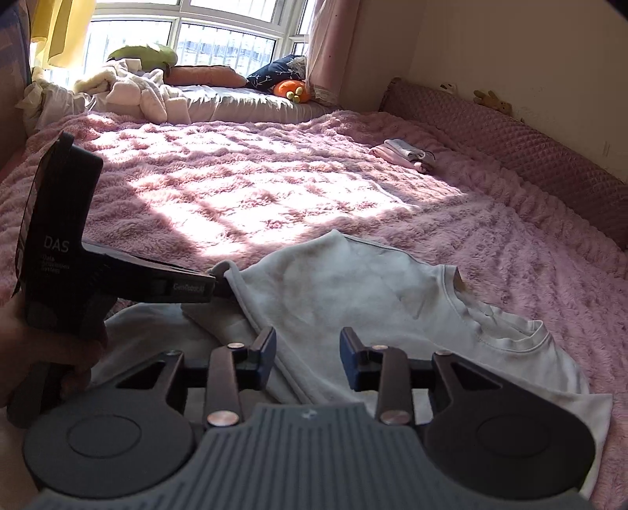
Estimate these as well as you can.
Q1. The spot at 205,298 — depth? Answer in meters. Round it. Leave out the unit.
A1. 0.19

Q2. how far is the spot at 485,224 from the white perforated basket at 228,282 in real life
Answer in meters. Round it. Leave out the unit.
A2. Not in the image.

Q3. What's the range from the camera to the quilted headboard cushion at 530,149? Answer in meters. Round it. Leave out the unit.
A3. 1.39

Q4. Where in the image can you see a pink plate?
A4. Not in this picture.

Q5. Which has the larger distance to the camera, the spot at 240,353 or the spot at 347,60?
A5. spot at 347,60

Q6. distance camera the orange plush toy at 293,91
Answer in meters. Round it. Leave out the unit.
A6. 1.44

